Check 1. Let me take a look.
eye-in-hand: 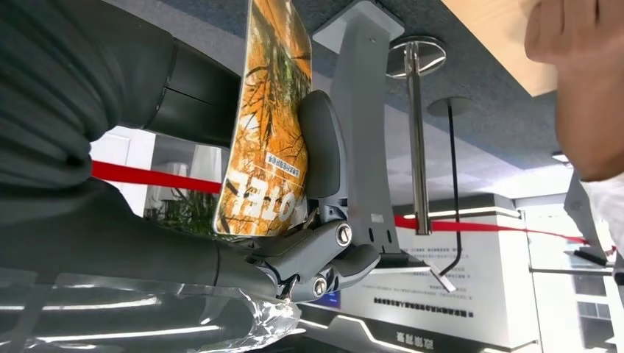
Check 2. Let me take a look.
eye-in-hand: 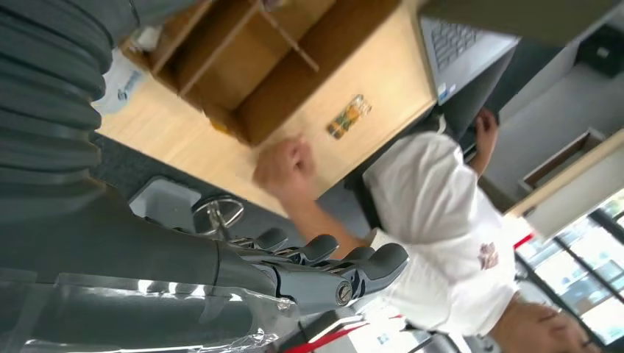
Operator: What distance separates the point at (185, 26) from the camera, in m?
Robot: 0.27 meters
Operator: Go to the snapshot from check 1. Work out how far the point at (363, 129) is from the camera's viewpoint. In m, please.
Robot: 1.41 meters
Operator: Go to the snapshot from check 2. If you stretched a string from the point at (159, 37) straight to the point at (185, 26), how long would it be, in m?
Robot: 0.04 meters
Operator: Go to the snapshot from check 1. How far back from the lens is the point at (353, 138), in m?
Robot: 1.36 meters
